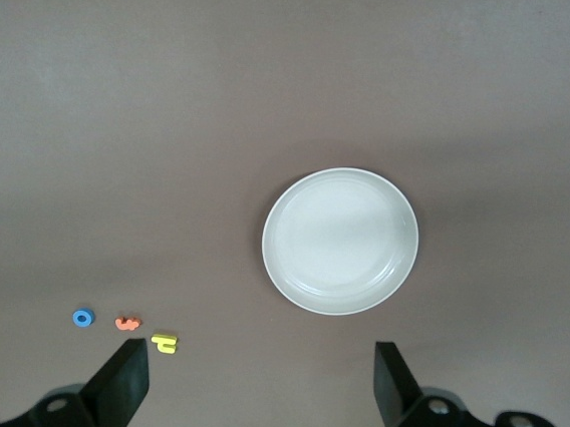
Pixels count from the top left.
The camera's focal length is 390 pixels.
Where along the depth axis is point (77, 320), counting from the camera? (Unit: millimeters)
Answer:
About 527 mm.
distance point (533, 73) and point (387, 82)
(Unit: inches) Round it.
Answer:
The distance is about 7 in.
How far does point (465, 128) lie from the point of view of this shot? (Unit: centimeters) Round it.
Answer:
Around 47 cm.
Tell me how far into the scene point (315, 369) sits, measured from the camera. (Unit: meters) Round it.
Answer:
About 0.57 m.
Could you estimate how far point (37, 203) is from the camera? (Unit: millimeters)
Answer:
Point (37, 203) sits about 489 mm away.
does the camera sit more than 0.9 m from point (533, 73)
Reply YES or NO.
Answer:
NO
